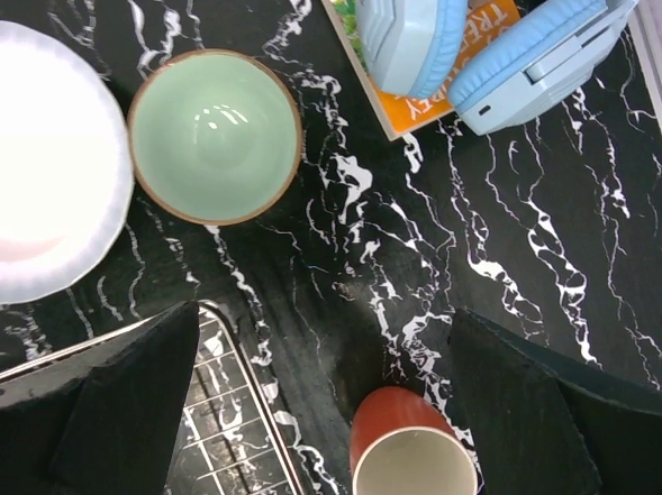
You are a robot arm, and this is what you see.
What distance is the spot at (567, 223) from the camera at?
[A] 67.4 centimeters
[B] 38.1 centimeters
[C] 21.5 centimeters

B

In this picture, how far from the camera is the spot at (148, 482)?
[A] 29.2 centimeters
[B] 10.7 centimeters
[C] 17.6 centimeters
[D] 48.4 centimeters

B

How do the spot at (35, 390) and the spot at (455, 263) compare, which is closer to the camera?
[A] the spot at (35, 390)
[B] the spot at (455, 263)

A

Looking at this photo, is the spot at (242, 314) farther from the camera than the spot at (399, 18)?
[A] No
[B] Yes

B

